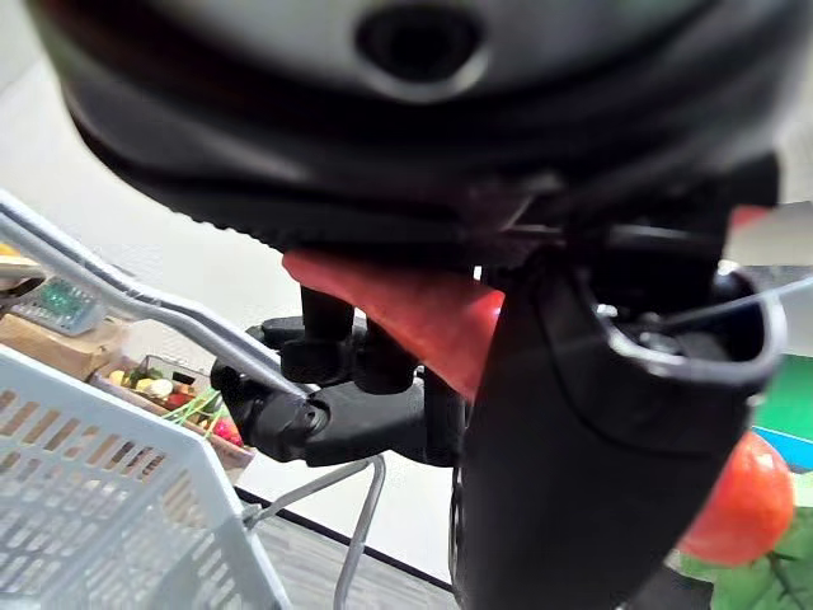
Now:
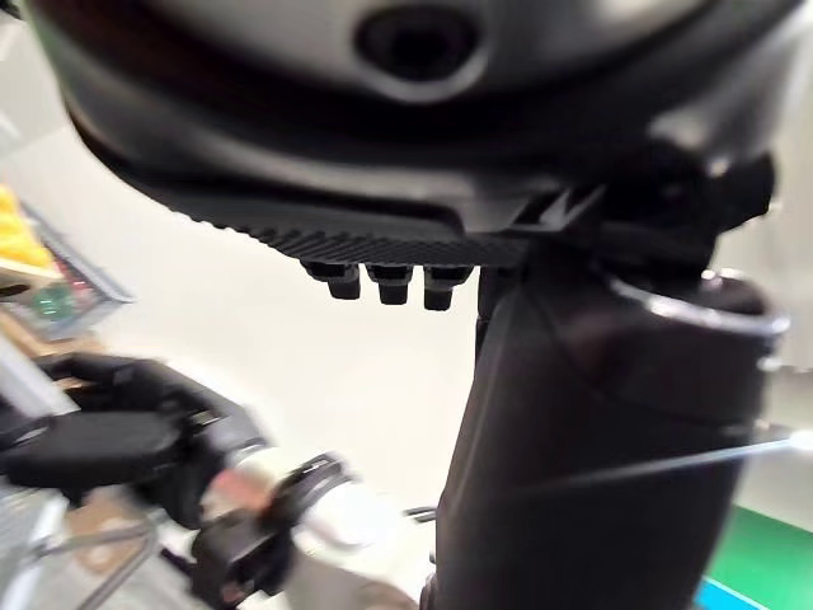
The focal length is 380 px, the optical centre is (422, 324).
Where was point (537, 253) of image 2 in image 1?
on the gripper
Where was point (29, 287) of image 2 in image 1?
[41, 281]
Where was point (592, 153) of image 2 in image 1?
on the gripper
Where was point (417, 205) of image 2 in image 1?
on the gripper
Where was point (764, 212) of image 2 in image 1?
moved
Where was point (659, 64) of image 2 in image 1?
on the gripper
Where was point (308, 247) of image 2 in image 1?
on the gripper
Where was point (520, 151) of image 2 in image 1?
on the gripper
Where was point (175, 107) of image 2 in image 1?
on the gripper
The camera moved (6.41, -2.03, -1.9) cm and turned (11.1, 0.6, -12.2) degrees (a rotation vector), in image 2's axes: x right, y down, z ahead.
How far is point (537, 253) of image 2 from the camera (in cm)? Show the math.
In image 1: it moves with the camera, so can't triangulate
Depth by eye: about 6.9 cm
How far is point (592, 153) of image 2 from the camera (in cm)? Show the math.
In image 1: it moves with the camera, so can't triangulate
Depth by eye: about 4.5 cm
